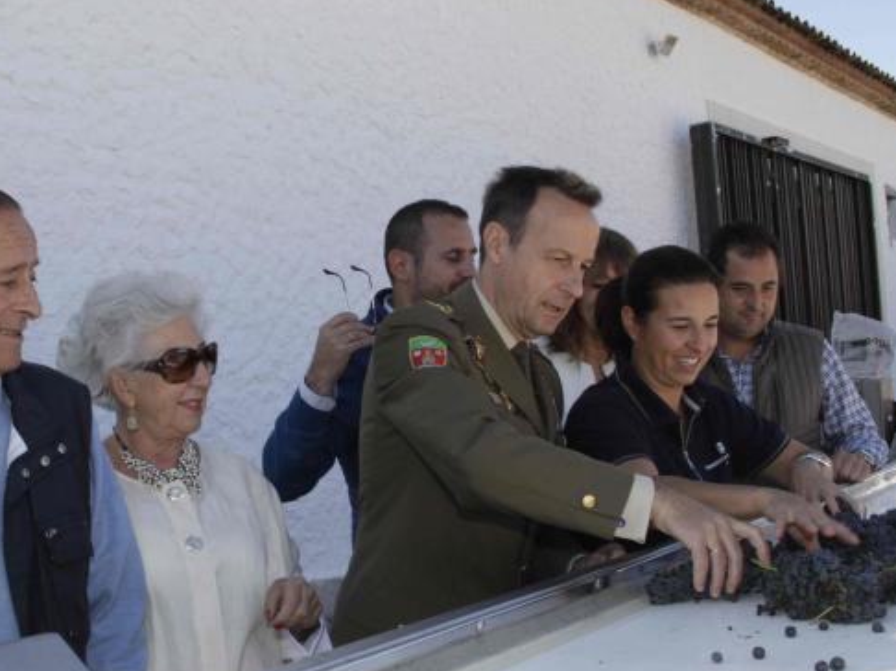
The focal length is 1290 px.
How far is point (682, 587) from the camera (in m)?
2.10
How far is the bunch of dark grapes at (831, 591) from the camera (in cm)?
190.4
